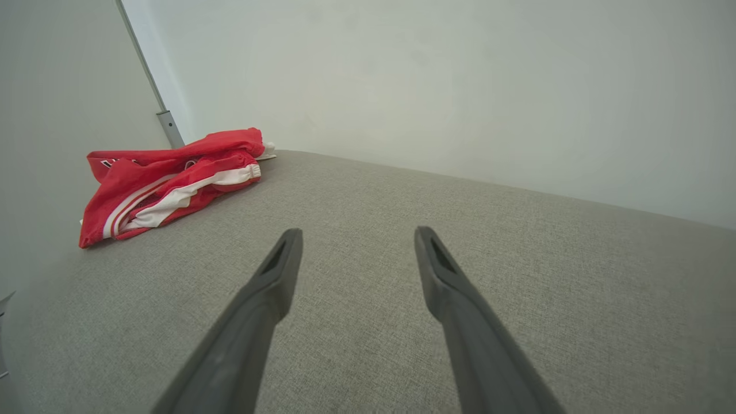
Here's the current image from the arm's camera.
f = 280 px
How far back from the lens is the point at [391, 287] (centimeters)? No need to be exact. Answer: 23 centimeters
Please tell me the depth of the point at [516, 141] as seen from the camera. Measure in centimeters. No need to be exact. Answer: 47 centimeters
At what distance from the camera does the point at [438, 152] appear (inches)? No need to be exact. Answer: 22 inches
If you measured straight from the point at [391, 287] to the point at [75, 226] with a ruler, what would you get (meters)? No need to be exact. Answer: 0.97 meters
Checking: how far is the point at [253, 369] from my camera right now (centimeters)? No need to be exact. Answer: 7 centimeters
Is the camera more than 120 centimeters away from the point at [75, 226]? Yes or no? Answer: No
